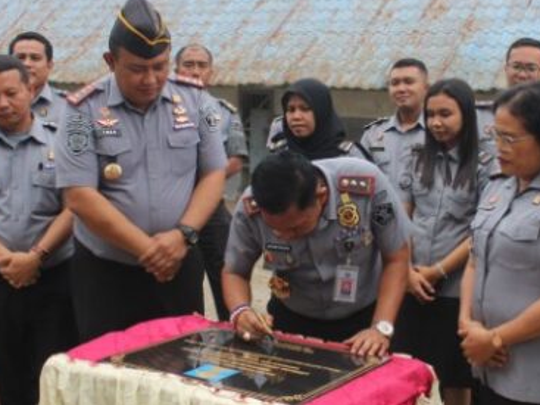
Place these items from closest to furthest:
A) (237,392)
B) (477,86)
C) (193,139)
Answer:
1. (237,392)
2. (193,139)
3. (477,86)

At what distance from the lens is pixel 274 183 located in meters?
2.31

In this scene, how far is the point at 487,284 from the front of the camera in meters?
2.48

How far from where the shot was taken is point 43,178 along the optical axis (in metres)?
3.48

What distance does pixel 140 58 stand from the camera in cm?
288

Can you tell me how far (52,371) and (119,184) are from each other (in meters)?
0.81

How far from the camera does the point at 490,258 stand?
2.46 m

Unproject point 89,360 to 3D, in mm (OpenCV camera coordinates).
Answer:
(-539, 472, 2468)

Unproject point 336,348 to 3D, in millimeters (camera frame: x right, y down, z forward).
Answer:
(207, 454, 2521)

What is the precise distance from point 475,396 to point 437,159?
4.19 ft

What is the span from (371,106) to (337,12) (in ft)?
4.22

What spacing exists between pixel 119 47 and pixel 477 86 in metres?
5.06

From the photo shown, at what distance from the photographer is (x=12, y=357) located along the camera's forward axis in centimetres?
356

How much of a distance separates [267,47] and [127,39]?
6075 millimetres

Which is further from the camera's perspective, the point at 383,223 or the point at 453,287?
the point at 453,287

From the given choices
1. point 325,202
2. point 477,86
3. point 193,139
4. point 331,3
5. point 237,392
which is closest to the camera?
point 237,392

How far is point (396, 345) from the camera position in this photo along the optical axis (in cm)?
322

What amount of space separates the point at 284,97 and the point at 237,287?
1.20 meters

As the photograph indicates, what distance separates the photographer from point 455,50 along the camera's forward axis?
777cm

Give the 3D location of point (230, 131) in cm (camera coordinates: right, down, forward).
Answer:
(-22, -39, 454)

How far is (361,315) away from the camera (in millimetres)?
2850

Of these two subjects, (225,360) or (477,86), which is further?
(477,86)
